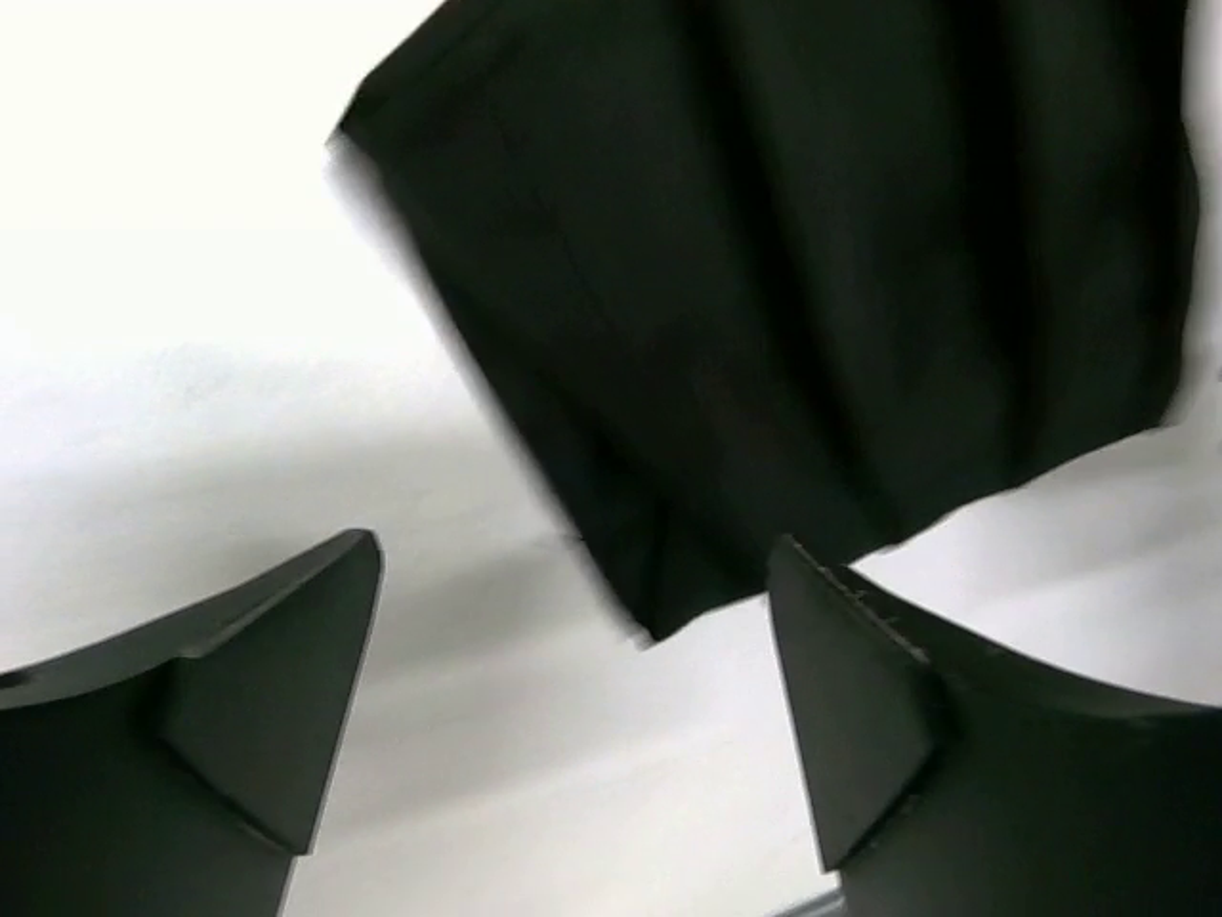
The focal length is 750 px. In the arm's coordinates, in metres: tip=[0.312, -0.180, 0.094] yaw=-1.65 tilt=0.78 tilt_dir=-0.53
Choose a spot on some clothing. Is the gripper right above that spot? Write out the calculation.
Clothing: at (812, 272)
Going straight down, the gripper lands at: (474, 473)
Offset right in the picture ≈ 0.098 m
Offset up in the picture ≈ 0.058 m
Picture right, in the arm's axes = (cos(yaw), sin(yaw)) = (cos(-1.65), sin(-1.65)) = (-0.079, -0.997)
Picture up, in the arm's axes = (-sin(yaw), cos(yaw)) = (0.997, -0.079)
Move = offset right × picture right + offset up × picture up = 0.098 × (-0.079, -0.997) + 0.058 × (0.997, -0.079) = (0.050, -0.102) m
Goal = tip + move = (0.312, -0.180) + (0.050, -0.102) = (0.362, -0.282) m
Length of the move = √(0.050² + (-0.102)²) = 0.114 m
Lined up (within 0.02 m)? 0.114 ≥ 0.02, so no
